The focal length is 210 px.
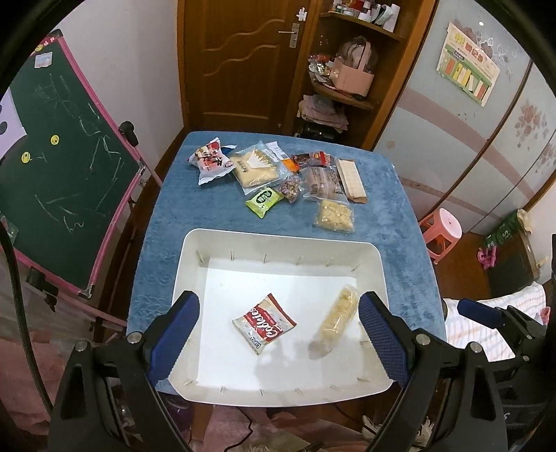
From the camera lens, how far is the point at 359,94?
2.803 feet

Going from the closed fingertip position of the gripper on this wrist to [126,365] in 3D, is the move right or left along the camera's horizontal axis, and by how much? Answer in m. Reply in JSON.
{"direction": "left", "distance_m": 0.054}

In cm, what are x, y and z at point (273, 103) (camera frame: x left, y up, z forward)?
(1.9, 101.1, 141.4)

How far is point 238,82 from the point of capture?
125.2cm

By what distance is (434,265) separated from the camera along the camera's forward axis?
1267mm

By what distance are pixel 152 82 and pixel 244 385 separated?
1.479 meters

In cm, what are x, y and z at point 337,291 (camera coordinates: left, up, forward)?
(-11.5, -10.3, 37.9)

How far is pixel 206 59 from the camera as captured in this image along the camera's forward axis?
3.482 ft

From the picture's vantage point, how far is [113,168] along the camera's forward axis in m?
0.512

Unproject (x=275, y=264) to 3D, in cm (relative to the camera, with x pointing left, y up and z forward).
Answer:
(0.1, -5.1, 38.6)

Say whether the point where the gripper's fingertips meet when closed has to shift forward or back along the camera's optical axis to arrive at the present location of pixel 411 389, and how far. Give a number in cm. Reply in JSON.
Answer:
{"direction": "back", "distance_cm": 8.7}

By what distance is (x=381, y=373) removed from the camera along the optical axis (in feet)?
0.838

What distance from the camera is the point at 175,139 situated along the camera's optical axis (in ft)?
4.766

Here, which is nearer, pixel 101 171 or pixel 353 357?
pixel 353 357

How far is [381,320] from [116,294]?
48.40 inches

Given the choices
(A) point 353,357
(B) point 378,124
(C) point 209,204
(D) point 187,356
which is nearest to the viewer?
(D) point 187,356

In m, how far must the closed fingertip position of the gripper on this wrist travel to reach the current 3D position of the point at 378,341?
0.069

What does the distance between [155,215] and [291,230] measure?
11.57 inches

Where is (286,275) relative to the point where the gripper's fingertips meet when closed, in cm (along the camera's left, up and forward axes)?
(-1.9, -3.7, 25.2)

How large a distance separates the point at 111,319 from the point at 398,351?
29.05 inches

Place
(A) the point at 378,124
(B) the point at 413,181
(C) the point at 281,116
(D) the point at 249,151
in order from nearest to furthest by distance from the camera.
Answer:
(D) the point at 249,151, (A) the point at 378,124, (B) the point at 413,181, (C) the point at 281,116

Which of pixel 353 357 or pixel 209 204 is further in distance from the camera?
pixel 209 204

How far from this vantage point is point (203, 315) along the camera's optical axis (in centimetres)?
32.4

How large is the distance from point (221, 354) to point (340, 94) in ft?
3.656

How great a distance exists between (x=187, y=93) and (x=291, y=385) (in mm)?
1840

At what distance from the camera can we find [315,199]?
47.0 cm
